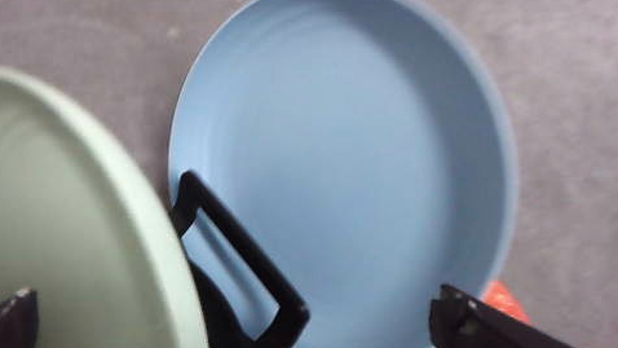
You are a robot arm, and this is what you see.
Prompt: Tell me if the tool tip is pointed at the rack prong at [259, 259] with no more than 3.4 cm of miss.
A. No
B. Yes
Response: A.

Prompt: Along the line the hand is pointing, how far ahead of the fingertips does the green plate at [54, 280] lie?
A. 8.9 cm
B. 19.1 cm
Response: A.

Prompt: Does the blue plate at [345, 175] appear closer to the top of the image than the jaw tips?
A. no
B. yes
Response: B.

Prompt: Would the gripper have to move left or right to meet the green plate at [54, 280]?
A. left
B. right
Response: A.

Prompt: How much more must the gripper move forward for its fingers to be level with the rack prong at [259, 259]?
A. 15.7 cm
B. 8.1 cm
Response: A.

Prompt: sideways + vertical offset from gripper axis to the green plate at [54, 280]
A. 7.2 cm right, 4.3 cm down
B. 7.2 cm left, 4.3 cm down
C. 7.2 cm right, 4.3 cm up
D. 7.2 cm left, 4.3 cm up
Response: B.

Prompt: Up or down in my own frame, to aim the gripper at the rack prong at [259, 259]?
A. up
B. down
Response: B.

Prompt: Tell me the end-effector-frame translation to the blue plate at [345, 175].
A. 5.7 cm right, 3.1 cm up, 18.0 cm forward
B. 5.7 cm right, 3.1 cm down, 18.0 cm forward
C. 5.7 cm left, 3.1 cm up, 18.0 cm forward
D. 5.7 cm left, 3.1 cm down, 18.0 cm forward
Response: B.

